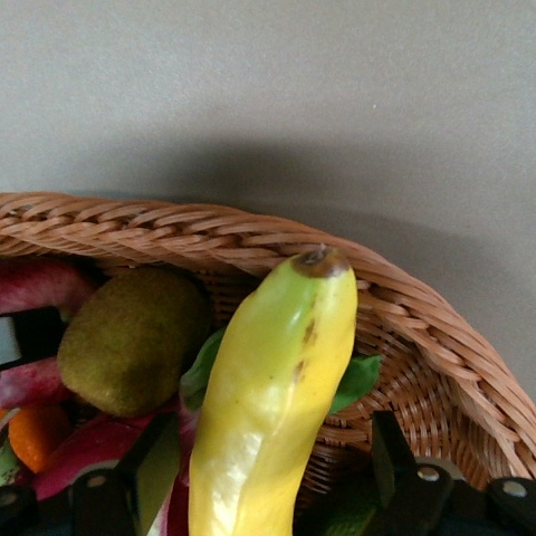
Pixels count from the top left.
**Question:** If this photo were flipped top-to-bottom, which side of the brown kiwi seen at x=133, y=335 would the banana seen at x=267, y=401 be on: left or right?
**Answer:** right

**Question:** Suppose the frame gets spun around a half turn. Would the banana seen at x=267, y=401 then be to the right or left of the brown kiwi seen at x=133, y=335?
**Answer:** left

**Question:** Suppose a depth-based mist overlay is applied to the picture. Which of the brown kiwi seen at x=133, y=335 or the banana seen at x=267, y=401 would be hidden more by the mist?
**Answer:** the brown kiwi

